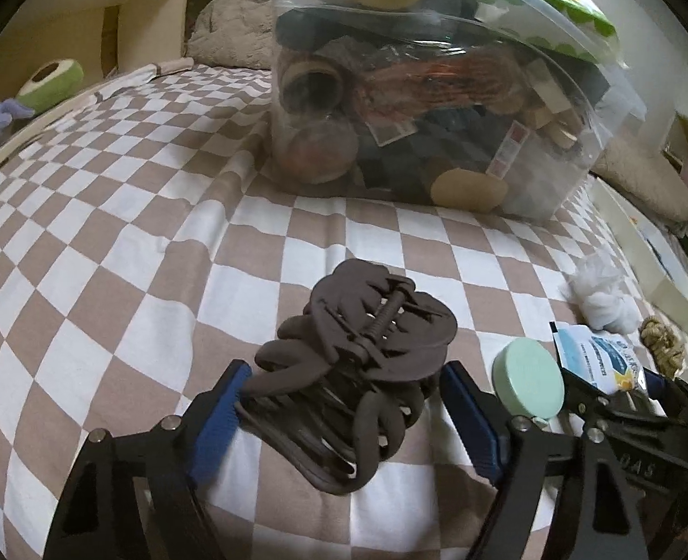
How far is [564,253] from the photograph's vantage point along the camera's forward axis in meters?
0.23

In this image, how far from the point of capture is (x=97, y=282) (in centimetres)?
11.3

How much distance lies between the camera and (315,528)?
7.1 centimetres

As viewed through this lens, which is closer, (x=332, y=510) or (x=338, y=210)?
(x=332, y=510)

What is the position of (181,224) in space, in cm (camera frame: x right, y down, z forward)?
(-10.2, -3.6, 15.7)

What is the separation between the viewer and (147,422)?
0.08m

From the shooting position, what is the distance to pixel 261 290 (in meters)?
0.14

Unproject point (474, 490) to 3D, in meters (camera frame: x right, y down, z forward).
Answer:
(0.054, 0.086, 0.086)

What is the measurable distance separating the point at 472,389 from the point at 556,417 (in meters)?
0.08

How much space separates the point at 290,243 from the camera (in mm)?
170

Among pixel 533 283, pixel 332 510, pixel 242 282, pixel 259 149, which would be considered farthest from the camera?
pixel 259 149

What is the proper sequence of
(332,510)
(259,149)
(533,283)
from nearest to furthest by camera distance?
(332,510)
(533,283)
(259,149)

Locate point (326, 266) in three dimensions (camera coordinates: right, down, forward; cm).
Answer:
(-1.0, -0.7, 16.1)

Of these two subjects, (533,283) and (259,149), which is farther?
(259,149)

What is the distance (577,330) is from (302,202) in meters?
0.23

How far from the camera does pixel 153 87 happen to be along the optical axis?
0.34 m

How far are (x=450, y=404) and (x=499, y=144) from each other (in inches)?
8.19

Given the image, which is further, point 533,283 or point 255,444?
point 533,283

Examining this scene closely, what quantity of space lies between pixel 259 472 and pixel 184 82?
582 millimetres

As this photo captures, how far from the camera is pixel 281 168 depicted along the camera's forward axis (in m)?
0.21

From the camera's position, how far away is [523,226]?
0.817 feet

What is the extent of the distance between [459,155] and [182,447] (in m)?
0.25

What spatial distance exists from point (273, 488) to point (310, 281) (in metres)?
0.10
